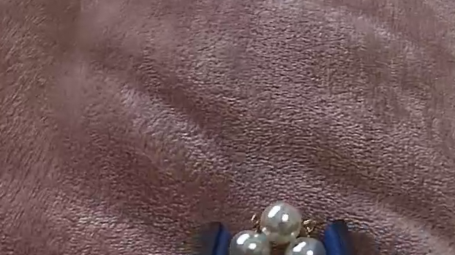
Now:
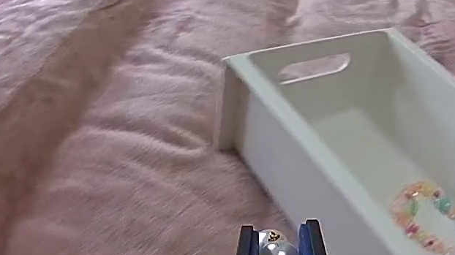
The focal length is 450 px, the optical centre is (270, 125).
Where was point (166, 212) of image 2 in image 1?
out of view
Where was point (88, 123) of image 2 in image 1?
out of view
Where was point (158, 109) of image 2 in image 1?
out of view
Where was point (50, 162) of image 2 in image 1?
out of view
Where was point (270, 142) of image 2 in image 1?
out of view
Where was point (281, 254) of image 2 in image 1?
on the gripper
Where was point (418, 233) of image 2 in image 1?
out of view
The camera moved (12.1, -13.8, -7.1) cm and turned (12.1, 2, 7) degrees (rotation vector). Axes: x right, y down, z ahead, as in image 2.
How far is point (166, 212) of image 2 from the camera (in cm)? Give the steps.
Same point in image 1: out of view, so can't triangulate
Estimated depth ≈ 32.5 cm
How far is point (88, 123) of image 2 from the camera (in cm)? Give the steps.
Same point in image 1: out of view, so can't triangulate
Estimated depth ≈ 39.0 cm
